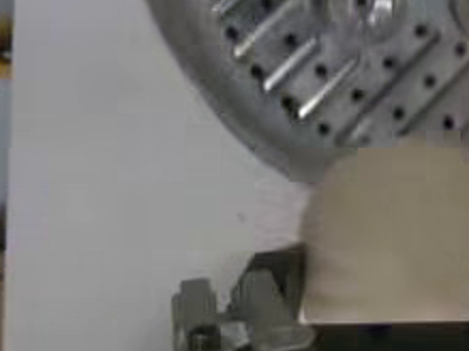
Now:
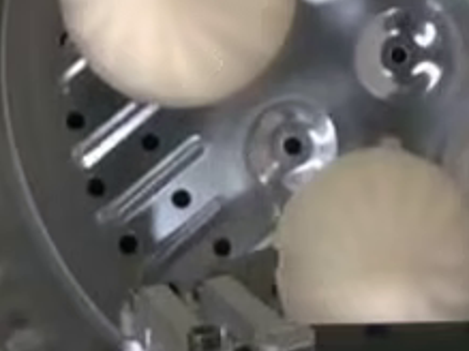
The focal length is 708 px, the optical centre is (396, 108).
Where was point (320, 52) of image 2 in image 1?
out of view
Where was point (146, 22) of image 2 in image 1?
out of view
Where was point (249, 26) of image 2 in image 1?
out of view
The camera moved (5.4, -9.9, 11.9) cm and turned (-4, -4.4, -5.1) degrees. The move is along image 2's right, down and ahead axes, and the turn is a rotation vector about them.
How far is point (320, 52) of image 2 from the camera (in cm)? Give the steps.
Match in image 1: out of view, so can't triangulate
Estimated depth ≈ 25.9 cm
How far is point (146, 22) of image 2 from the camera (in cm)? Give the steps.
Match in image 1: out of view, so can't triangulate
Estimated depth ≈ 21.3 cm
